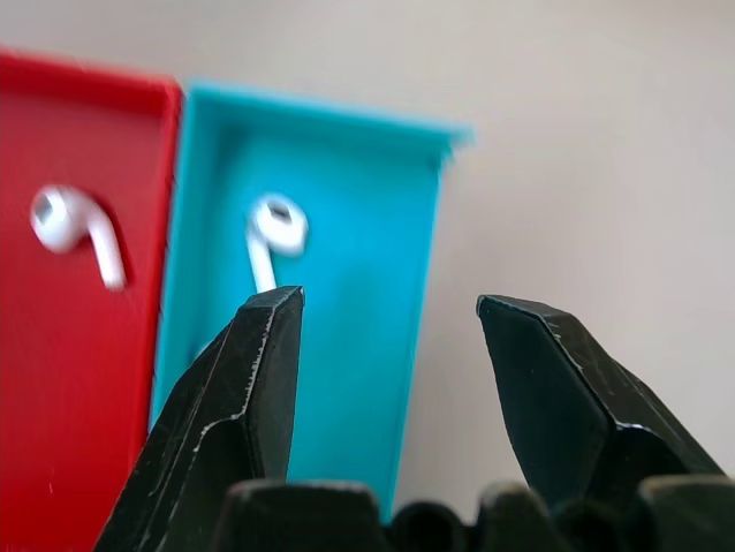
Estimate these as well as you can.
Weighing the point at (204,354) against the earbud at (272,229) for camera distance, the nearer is the point at (204,354).
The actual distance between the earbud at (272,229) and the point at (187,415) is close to 79 mm.
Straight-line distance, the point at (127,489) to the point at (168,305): 77 mm.
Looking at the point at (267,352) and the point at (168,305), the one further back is the point at (168,305).
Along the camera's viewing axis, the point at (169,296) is 125 mm out.
